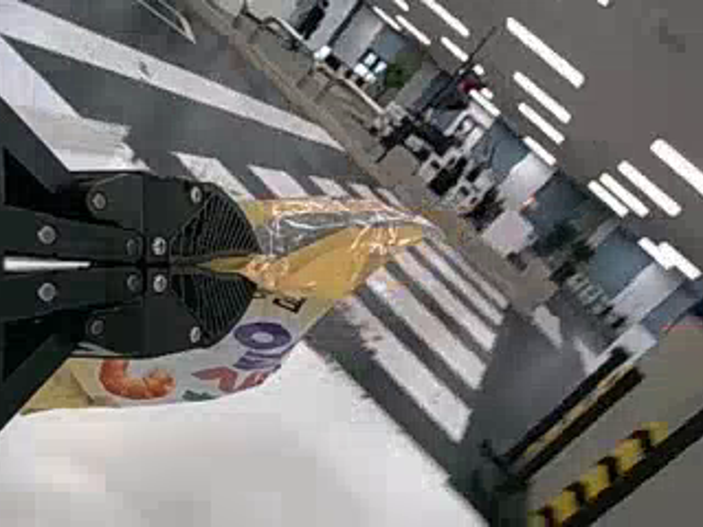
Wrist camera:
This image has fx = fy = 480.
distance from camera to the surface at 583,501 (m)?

2.006

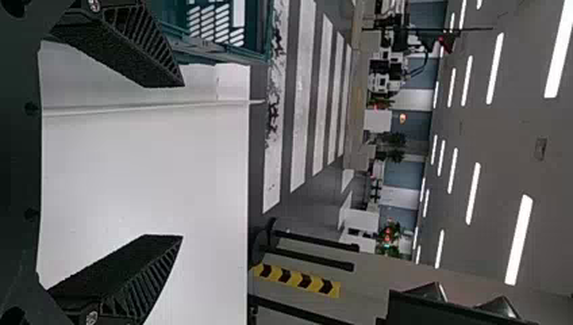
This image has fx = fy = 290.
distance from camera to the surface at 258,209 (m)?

2.684

